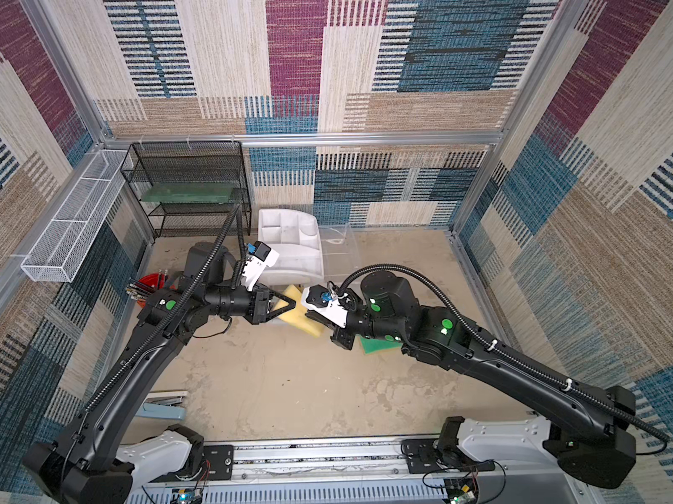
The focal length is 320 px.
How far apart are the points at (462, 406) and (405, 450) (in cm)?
20.2
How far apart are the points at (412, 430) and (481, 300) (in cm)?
51.0
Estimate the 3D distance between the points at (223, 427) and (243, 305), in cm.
41.2
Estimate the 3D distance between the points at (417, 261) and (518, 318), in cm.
34.3
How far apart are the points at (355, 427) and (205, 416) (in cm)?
38.1
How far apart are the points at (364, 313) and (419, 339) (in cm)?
10.8
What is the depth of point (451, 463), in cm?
66.5
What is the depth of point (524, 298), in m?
0.921
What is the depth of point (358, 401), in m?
0.842
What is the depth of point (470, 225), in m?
1.188
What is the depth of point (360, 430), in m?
0.795
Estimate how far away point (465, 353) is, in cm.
44.4
